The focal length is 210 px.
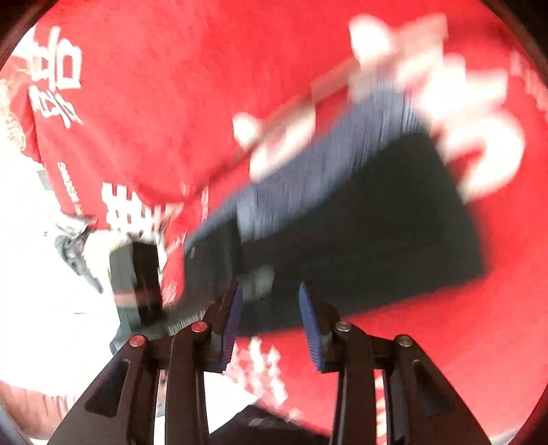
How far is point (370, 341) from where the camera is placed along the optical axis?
6.9 cm

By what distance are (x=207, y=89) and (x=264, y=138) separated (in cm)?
11.1

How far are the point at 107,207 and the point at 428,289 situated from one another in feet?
2.835

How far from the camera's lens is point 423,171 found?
0.399ft

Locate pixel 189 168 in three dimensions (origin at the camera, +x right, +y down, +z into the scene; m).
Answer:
(-0.164, -0.134, 0.399)

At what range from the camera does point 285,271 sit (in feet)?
0.708

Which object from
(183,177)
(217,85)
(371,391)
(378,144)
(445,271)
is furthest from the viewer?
(183,177)

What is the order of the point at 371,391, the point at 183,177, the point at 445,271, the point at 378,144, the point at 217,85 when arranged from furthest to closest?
the point at 183,177 > the point at 217,85 > the point at 378,144 > the point at 445,271 > the point at 371,391

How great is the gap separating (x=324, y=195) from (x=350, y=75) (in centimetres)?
14.5

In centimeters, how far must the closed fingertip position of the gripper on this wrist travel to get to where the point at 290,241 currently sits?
9.1

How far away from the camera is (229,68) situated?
0.198m

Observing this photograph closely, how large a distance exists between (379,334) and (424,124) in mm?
170

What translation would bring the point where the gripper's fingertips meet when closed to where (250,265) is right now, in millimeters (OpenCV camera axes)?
(-24, 3, 129)

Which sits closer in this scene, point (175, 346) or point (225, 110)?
point (175, 346)

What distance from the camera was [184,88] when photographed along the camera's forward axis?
0.226 metres

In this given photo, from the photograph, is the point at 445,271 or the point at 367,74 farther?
the point at 367,74

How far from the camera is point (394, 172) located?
13.9cm

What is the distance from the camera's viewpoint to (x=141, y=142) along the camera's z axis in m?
0.319

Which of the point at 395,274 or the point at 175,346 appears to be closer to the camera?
the point at 175,346

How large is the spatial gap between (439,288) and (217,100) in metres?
0.322

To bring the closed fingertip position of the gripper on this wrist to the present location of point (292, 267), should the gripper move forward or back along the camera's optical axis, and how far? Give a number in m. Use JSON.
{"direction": "forward", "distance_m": 0.080}

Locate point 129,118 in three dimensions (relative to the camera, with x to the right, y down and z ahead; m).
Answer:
(-0.239, -0.196, 0.263)

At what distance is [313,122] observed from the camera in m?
0.211

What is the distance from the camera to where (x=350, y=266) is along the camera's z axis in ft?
0.533

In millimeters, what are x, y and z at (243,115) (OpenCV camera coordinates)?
(-37, -164, 260)

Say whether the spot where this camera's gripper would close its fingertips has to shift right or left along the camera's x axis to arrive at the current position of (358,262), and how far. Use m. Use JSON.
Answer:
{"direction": "right", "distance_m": 0.070}

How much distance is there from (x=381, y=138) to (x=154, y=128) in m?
0.341
